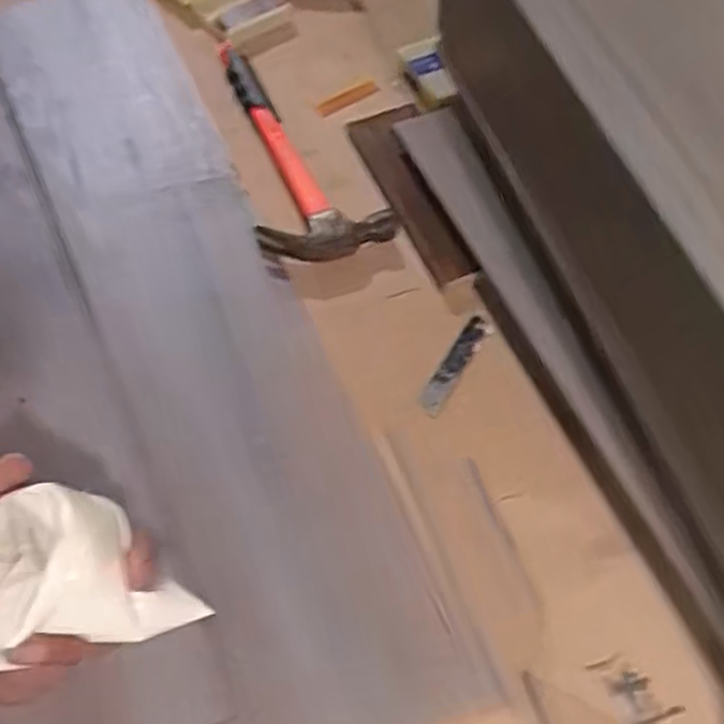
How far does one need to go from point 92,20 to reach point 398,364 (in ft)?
1.416

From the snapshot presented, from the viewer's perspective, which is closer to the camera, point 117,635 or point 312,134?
point 117,635

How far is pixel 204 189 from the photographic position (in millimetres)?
618

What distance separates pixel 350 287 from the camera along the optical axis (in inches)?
23.08

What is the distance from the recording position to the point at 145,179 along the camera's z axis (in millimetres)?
622

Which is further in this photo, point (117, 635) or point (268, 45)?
point (268, 45)

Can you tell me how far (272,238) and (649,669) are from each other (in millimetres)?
394

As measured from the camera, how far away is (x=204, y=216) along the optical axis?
1.980ft

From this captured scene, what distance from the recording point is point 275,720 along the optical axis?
0.422 meters

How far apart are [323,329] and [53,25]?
38.6 centimetres

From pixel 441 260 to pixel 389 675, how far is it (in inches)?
12.67

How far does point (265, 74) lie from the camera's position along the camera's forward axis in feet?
2.304

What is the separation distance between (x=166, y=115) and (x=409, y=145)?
8.04 inches

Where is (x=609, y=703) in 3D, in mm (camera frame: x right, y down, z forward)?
(146, 201, 436)

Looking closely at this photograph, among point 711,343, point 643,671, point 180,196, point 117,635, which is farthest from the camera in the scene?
point 180,196

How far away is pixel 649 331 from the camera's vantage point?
1.722 feet

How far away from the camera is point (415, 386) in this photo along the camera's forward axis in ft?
1.774

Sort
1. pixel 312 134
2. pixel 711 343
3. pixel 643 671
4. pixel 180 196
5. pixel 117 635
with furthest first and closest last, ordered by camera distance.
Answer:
1. pixel 312 134
2. pixel 180 196
3. pixel 711 343
4. pixel 643 671
5. pixel 117 635

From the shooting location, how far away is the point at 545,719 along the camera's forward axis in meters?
0.429

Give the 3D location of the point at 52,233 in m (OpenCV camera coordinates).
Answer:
(-0.232, -0.096, 0.596)

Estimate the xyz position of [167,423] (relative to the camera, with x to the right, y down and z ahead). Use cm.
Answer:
(-12.9, 4.1, 51.8)

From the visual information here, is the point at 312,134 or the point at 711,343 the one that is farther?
the point at 312,134

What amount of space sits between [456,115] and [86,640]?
486 millimetres
